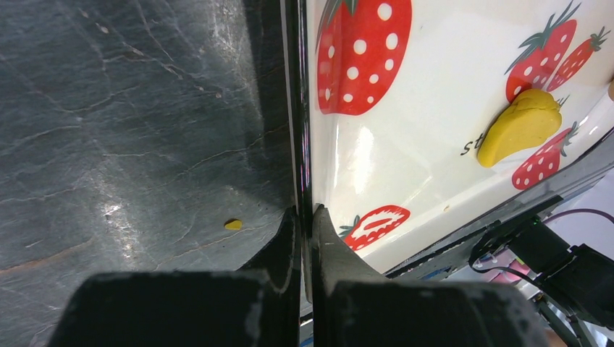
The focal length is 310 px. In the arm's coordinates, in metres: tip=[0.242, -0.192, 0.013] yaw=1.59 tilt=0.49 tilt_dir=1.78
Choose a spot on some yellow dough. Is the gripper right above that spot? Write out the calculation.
Yellow dough: pixel (527, 123)
Going straight down, the gripper lands at: (300, 202)
Gap right in the picture ≈ 0.153 m
Gap up in the picture ≈ 0.003 m
Picture right, in the arm's axes = (cos(yaw), sin(yaw)) = (cos(1.59), sin(1.59)) = (-0.019, 1.000)
Picture up, in the arm's axes = (-sin(yaw), cos(yaw)) = (-1.000, -0.019)
Move = gap right · picture right + gap up · picture up = 0.153 · (-0.019, 1.000) + 0.003 · (-1.000, -0.019) = (-0.006, 0.153) m
Goal = tip + move = (0.242, -0.192) + (-0.006, 0.153) = (0.236, -0.039) m
Distance to move = √((-0.006)² + 0.153²) = 0.153 m
Lined up (within 0.02 m)? 0.153 ≥ 0.02, so no
